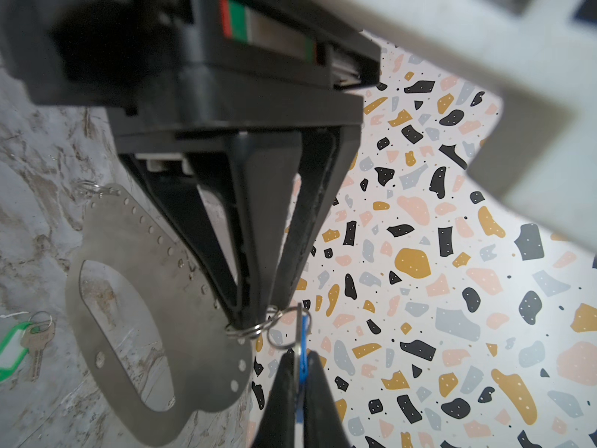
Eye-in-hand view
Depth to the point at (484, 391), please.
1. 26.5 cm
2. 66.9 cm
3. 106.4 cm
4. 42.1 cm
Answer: 4
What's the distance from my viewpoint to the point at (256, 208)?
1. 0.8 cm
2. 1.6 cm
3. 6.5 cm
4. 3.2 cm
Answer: 3
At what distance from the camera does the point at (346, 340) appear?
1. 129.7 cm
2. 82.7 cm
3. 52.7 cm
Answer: 3
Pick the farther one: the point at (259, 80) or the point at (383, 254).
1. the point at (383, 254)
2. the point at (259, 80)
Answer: 1
